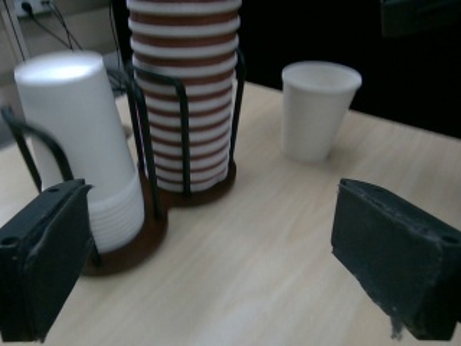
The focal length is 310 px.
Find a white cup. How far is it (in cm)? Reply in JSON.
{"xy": [317, 108], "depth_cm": 30.3}
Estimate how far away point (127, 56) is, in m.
1.381
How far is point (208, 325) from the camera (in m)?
0.211
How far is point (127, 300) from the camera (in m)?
0.226
